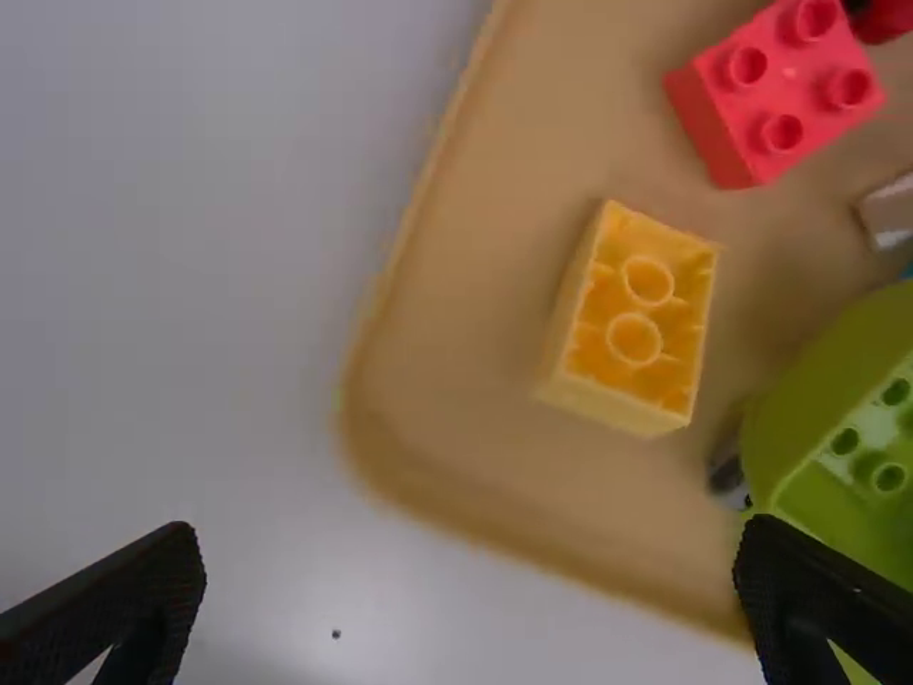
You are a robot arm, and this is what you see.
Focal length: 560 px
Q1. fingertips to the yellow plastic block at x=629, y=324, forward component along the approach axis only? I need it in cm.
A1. 5.5 centimetres

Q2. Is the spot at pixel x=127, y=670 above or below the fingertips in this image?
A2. Below

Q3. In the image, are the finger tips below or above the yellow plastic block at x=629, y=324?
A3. Below

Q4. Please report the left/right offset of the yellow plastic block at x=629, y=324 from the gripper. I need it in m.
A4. Right 0.039 metres

